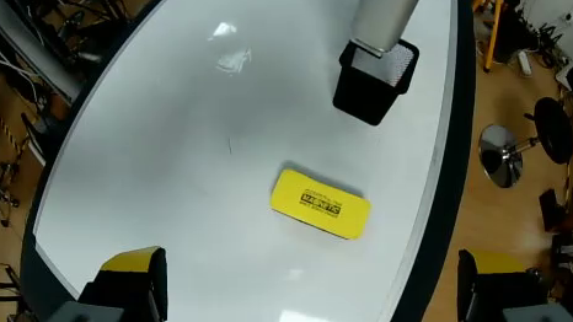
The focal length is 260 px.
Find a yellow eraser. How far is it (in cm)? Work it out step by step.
Pixel: (310, 202)
Endpoints: (276, 187), (364, 223)
Size in the image = √((364 − 276)² + (223 − 187)²) = 95 px
Physical size ≈ 10.7 cm
Distance = focal length × physical size / size in the image = 260 × 10.7 / 95 = 29.3 cm
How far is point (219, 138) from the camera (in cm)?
32.8
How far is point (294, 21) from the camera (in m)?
0.406
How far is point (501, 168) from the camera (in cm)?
117.2
